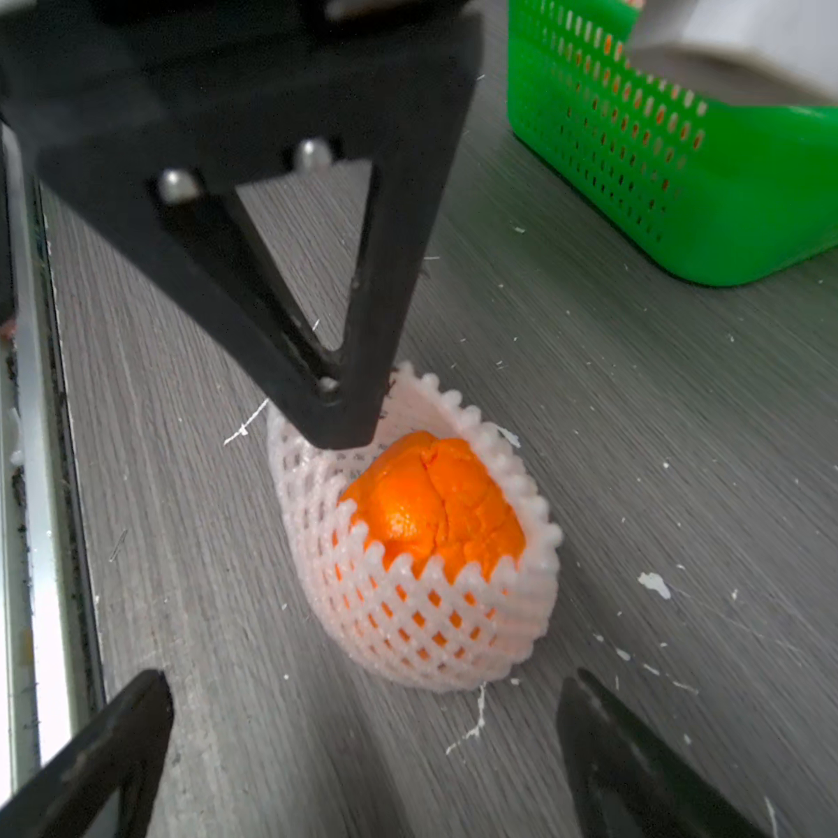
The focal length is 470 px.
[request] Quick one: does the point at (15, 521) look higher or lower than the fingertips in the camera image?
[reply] In the camera image, the point at (15, 521) appears higher than the fingertips.
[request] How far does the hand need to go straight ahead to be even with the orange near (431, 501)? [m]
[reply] About 0.037 m.
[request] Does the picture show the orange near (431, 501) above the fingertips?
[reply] Yes.
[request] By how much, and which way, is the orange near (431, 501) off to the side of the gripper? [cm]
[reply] From here, 1.5 cm right.
